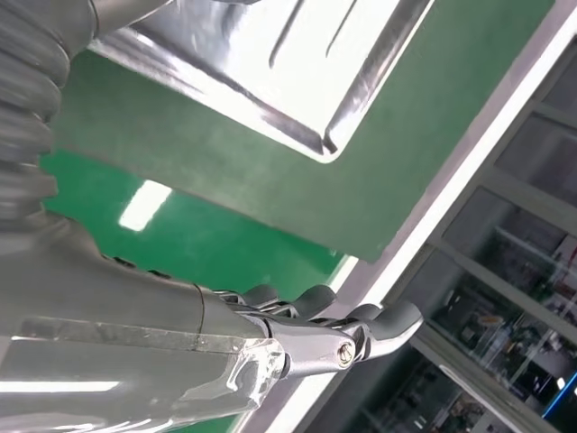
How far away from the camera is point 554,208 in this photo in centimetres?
212.4

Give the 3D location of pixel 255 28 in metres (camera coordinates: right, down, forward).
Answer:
(-0.019, -0.112, 0.234)

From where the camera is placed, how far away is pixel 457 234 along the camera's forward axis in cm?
239.7

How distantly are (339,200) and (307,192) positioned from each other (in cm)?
7.1

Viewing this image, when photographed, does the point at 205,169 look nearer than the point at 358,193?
Yes

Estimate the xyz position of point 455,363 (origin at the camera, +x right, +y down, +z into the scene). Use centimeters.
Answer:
(98.3, 86.1, 220.0)

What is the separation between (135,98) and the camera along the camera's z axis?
0.296 meters

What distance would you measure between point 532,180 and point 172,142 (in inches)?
98.17

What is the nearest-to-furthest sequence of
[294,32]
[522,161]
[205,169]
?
[294,32] → [205,169] → [522,161]

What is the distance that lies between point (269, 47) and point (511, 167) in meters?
2.518

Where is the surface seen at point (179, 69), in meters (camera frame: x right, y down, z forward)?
(-0.057, -0.078, 0.212)

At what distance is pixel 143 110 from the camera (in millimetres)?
305

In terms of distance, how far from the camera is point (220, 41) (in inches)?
8.81

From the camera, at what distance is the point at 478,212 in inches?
93.27

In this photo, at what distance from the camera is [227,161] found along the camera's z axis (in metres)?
0.379

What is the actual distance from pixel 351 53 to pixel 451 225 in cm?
236.5

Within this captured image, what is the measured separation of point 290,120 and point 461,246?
2.367 metres

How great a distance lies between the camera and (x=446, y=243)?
242.0 cm

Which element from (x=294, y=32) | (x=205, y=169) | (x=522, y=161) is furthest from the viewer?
(x=522, y=161)

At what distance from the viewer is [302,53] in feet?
0.872

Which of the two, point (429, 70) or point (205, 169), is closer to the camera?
point (205, 169)

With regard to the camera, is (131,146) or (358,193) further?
(358,193)

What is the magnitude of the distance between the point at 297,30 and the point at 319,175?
0.238 metres
